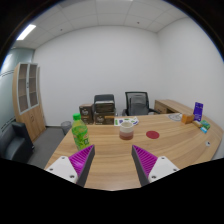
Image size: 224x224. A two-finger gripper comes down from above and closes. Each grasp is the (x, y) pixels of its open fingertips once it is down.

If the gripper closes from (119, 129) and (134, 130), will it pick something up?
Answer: Yes

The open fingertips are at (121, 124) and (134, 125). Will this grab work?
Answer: No

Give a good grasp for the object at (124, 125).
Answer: [[119, 128], [134, 129]]

